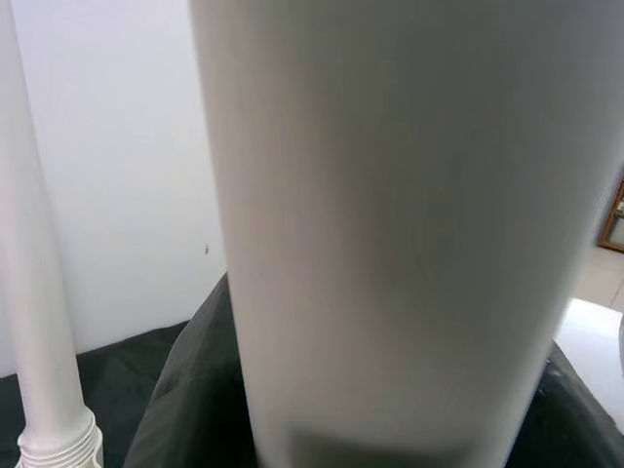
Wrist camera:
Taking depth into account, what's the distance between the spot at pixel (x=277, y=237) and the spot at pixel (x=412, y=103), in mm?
23 millimeters

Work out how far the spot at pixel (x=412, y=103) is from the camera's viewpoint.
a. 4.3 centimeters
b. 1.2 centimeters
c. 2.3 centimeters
a. 4.3 centimeters

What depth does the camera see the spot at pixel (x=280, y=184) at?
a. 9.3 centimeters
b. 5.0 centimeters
b. 5.0 centimeters

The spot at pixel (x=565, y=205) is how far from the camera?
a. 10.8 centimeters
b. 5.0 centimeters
b. 5.0 centimeters

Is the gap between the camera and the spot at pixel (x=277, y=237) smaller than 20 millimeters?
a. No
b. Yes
a. No

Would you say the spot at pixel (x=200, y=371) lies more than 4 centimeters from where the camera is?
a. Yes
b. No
a. Yes

